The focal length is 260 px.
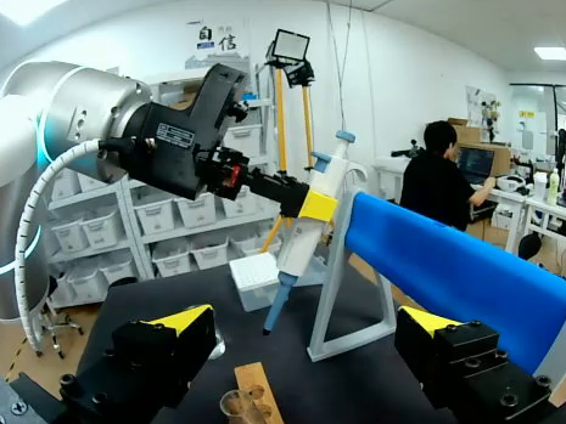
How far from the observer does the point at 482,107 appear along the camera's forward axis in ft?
10.224

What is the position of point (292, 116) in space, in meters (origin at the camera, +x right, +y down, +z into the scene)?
(0.079, -0.896, 2.282)

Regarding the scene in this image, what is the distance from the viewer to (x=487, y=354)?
0.051 m

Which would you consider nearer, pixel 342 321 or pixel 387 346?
pixel 387 346

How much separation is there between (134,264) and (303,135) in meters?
1.877

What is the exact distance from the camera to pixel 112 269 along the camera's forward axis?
65.79 inches

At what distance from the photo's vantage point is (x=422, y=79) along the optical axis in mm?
2669

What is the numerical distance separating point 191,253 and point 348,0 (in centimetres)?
296.4

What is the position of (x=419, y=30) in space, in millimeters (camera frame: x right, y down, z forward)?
(1766, -2502, 2476)

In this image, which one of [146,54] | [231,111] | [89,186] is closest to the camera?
[231,111]

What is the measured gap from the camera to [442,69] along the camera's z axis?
272.7cm

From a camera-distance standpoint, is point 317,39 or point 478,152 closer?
point 478,152

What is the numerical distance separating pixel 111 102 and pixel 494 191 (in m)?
1.792

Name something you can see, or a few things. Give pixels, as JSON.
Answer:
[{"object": "clear test tube", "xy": [247, 418]}]

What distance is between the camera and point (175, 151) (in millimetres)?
179

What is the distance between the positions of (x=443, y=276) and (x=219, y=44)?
2495 mm

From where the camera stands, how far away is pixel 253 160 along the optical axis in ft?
5.962

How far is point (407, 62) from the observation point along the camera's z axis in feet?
8.341
